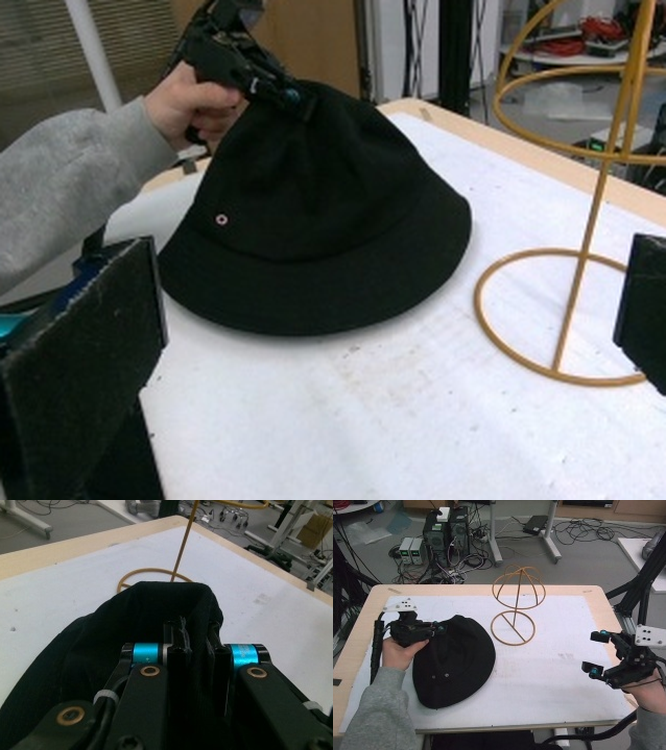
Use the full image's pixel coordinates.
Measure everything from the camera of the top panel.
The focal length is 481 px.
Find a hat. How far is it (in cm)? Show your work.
Pixel: (320, 215)
Endpoints: (207, 167), (431, 290)
Apparent size = sqrt((431 - 207)^2 + (290 - 167)^2) = 256 px
True size: about 23.0 cm
Depth = focal length * true size / apparent size = 481 * 23.0 / 256 = 43.2 cm
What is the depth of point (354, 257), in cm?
44.0
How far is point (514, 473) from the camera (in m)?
0.29
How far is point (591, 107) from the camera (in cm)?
253.3
